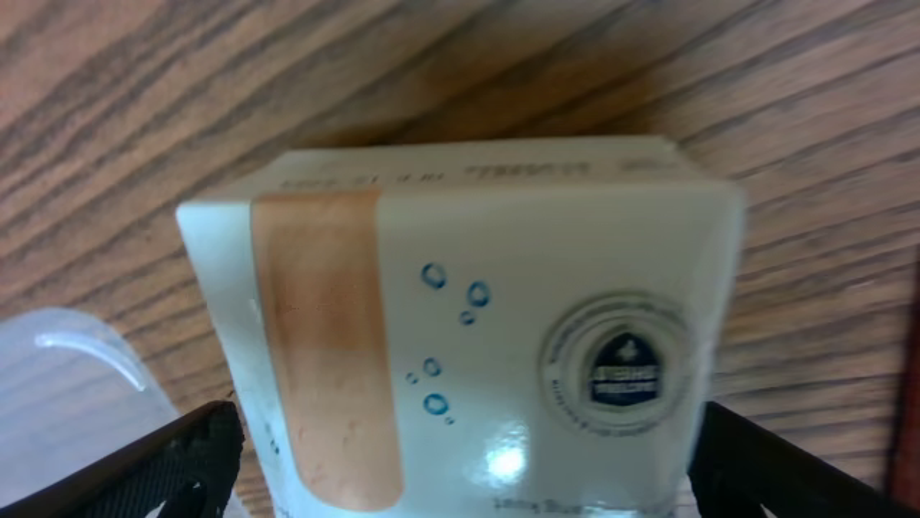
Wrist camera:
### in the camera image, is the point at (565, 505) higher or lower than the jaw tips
Lower

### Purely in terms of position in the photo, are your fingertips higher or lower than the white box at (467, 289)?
Lower

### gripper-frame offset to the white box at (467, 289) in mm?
Right: 2 millimetres, up: 41 millimetres, back: 17 millimetres

